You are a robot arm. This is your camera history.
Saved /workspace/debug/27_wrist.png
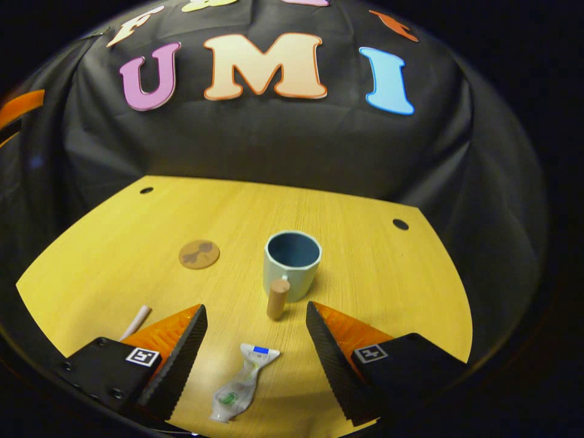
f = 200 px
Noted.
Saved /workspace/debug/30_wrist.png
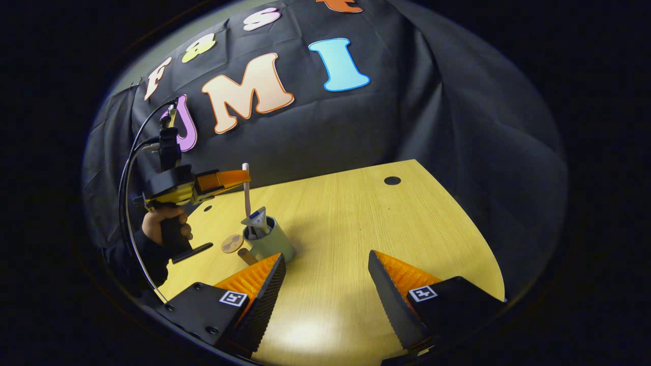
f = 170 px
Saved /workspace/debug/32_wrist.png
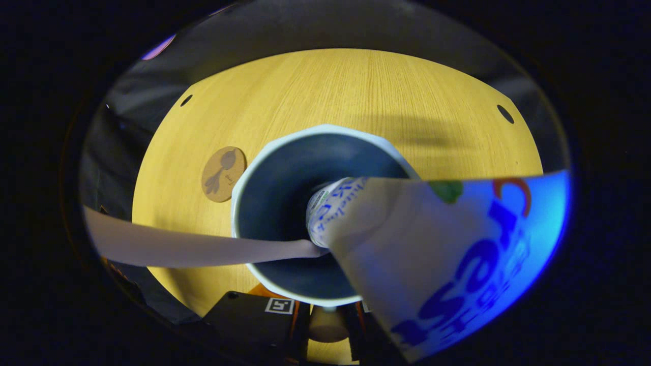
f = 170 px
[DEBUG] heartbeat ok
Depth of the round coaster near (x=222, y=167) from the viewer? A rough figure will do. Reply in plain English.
184 mm from the camera.

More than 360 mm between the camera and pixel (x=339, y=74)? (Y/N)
N

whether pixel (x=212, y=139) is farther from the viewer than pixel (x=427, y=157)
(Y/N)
Y

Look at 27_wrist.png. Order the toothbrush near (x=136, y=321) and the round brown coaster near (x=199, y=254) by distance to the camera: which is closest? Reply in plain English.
It looks like the toothbrush is nearer.

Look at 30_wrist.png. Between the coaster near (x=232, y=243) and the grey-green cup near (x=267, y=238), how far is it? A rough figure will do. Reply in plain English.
About 220 mm apart.

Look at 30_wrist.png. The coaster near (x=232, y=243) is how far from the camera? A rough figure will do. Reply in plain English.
Roughly 381 mm from the viewpoint.

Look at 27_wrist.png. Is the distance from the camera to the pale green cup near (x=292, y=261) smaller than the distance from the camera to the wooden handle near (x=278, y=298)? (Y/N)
N

